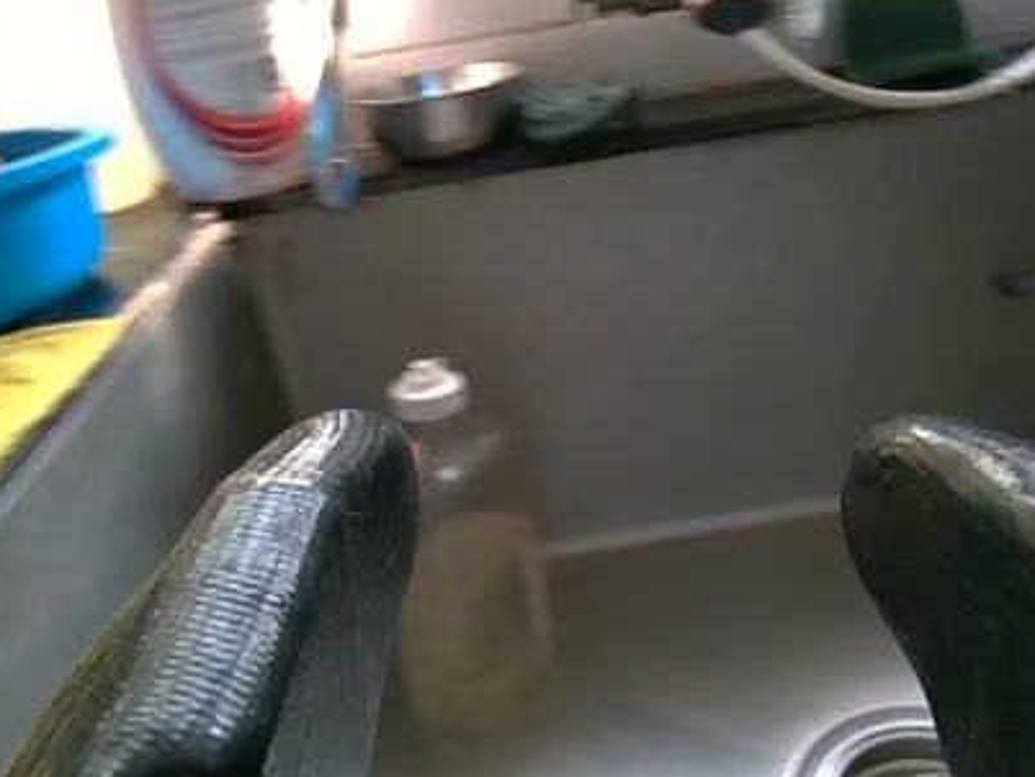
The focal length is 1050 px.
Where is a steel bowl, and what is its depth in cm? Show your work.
Pixel: (449, 111)
Opposite edges: (373, 124), (515, 101)
Span in pixels = sqrt((515 - 373)^2 + (124 - 101)^2) = 144 px
Physical span: about 6.8 cm
Distance from the camera = focal length * physical span / span in pixels = 1050 * 6.8 / 144 = 49.6 cm
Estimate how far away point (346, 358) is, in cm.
52.9
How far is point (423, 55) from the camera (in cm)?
52.7
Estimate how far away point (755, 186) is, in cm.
50.9
